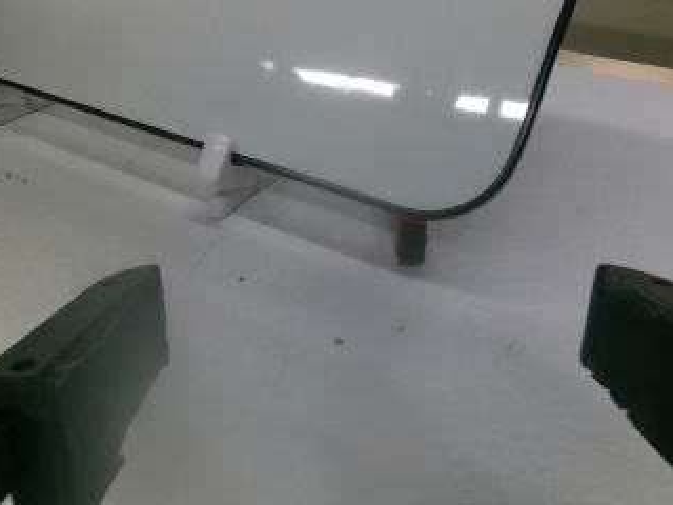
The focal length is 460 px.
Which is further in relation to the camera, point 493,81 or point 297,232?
point 297,232

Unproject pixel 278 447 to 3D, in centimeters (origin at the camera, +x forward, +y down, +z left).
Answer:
(12.9, 5.5, 1.6)

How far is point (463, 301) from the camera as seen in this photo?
0.554ft

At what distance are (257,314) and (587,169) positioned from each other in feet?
0.599

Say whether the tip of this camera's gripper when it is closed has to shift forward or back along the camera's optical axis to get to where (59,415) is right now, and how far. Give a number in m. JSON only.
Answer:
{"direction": "back", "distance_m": 0.056}

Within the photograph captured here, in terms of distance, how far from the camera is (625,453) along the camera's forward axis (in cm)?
12.9

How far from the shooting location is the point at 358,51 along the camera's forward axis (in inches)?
6.75

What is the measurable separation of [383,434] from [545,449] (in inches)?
1.81

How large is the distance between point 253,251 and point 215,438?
3.06 inches

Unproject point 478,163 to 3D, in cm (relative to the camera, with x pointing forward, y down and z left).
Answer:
(15.7, -3.1, -4.9)

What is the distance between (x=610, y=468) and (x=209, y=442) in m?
0.112

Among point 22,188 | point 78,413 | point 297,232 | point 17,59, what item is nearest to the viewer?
point 78,413

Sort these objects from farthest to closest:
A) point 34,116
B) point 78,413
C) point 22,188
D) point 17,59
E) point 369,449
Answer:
point 34,116
point 17,59
point 22,188
point 369,449
point 78,413

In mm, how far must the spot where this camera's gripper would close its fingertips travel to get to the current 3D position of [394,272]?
69

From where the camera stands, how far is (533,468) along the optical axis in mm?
126

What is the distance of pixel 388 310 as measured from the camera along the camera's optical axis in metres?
0.166

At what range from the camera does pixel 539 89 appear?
5.98 inches

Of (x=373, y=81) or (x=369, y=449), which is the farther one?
(x=373, y=81)

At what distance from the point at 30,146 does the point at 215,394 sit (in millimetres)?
193

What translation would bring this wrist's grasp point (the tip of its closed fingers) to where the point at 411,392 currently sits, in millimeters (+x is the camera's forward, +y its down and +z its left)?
(30, 37, -16)

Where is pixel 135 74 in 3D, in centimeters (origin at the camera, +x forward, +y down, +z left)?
(20.8, -8.2, 9.2)

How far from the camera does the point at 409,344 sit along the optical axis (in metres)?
0.155

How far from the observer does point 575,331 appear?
0.160 metres

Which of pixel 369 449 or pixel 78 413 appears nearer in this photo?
pixel 78 413

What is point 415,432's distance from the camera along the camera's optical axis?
133 mm

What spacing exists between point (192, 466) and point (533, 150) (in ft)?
0.722

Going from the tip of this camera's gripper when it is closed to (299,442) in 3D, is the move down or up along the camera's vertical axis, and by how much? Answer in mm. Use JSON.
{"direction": "down", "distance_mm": 48}
